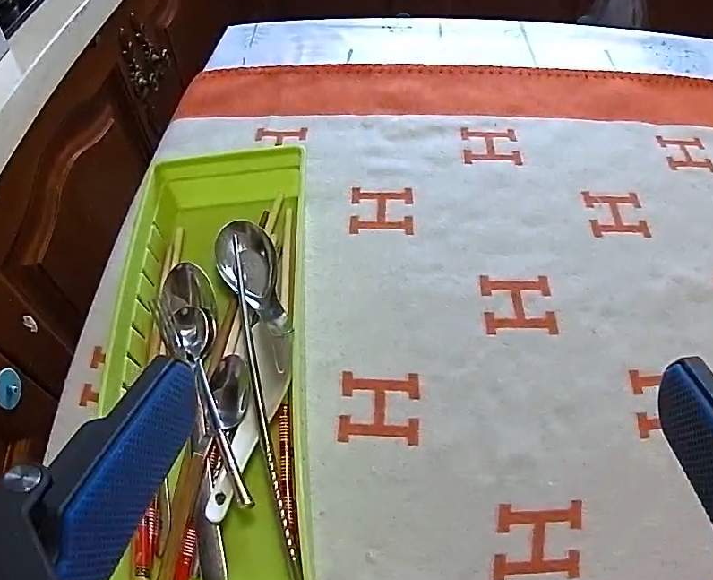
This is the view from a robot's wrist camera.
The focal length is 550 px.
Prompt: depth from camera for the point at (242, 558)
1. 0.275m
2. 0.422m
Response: 1.

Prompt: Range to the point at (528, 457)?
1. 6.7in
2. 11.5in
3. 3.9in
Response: 2.

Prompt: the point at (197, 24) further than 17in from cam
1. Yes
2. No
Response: 1.

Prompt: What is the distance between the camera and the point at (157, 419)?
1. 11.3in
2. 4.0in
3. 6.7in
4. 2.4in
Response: 2.

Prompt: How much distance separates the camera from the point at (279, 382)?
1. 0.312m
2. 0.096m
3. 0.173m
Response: 1.

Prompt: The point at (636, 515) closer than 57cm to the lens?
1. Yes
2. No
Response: 1.

